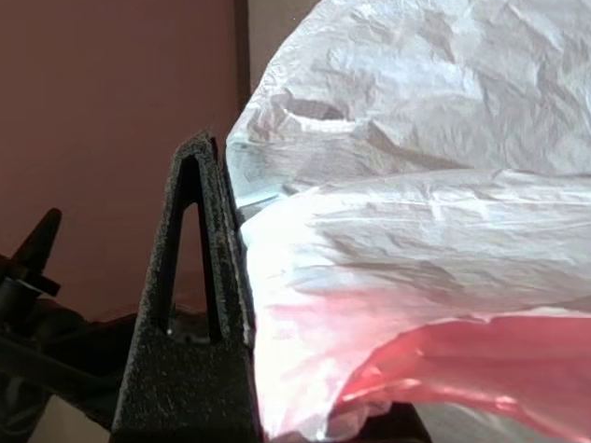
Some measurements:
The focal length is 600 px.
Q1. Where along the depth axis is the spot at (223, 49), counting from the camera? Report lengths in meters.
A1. Depth: 1.201 meters.

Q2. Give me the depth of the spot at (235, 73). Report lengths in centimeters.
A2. 123.0 centimeters or so.

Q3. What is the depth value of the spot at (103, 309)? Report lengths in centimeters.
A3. I'd estimate 100.6 centimeters.

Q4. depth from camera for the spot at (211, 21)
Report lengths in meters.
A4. 1.177 meters from the camera.

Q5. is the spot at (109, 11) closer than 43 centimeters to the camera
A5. no

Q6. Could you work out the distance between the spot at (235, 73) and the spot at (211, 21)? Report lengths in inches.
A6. Roughly 4.6 inches in a straight line.

